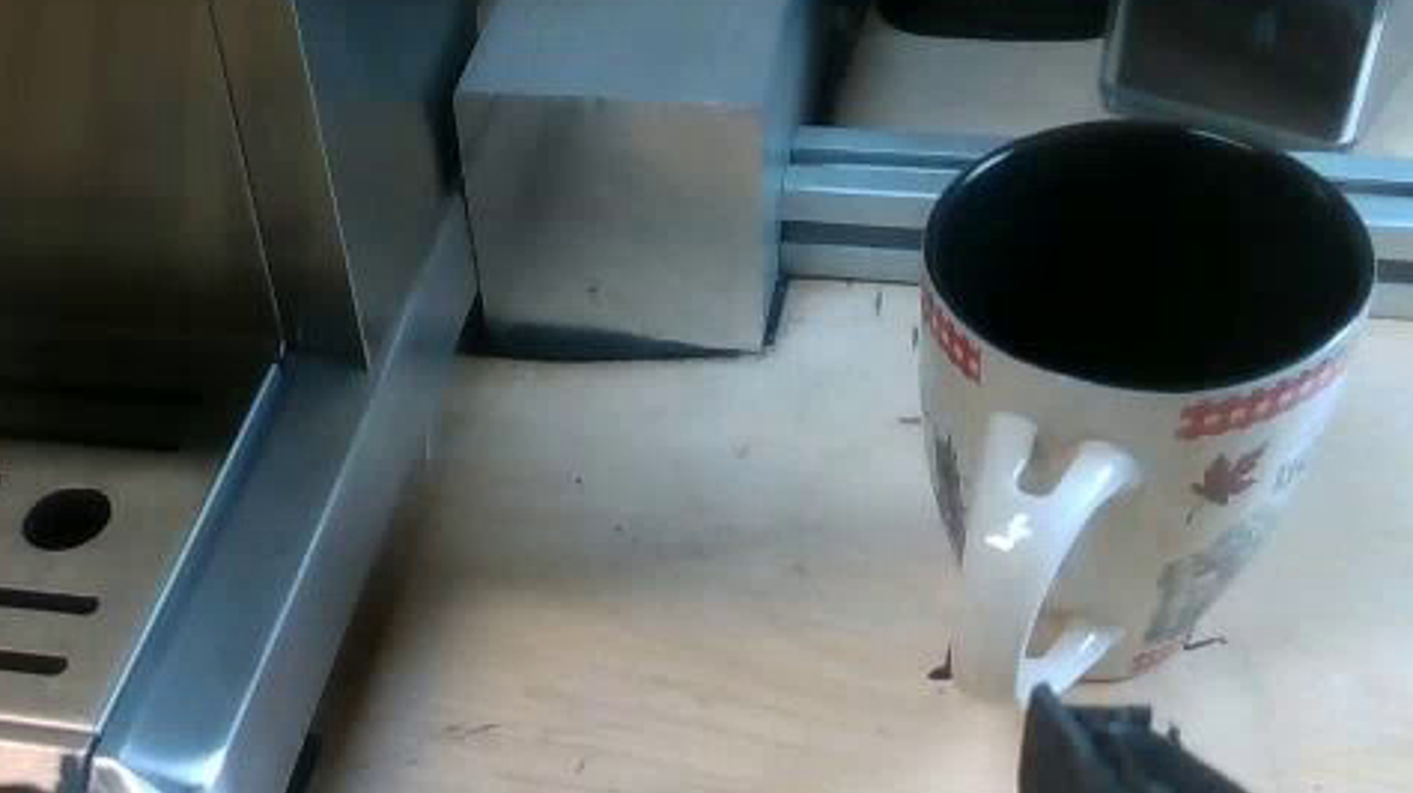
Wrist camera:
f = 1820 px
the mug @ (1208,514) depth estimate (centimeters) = 34
